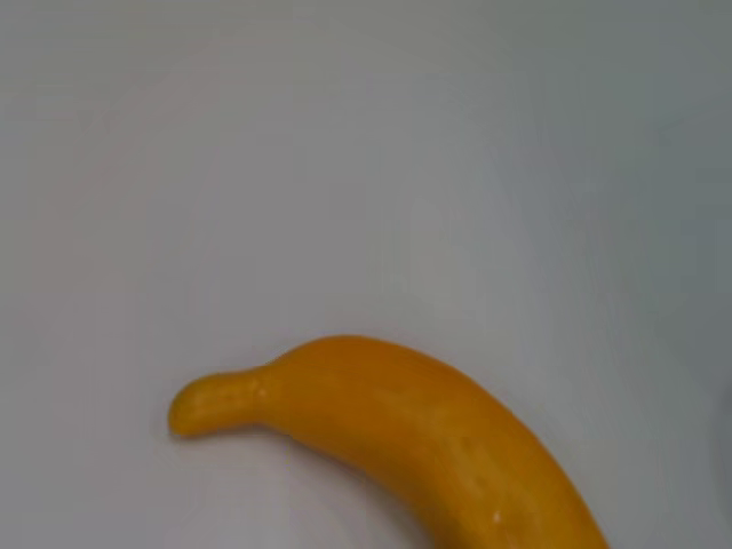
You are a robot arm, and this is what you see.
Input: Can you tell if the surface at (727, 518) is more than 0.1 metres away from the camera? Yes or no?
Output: yes
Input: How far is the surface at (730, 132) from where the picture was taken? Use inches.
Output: 11.4 inches
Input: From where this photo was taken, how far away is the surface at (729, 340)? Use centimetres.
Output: 24.1 centimetres
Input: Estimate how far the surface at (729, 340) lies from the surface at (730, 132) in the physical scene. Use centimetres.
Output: 9.8 centimetres
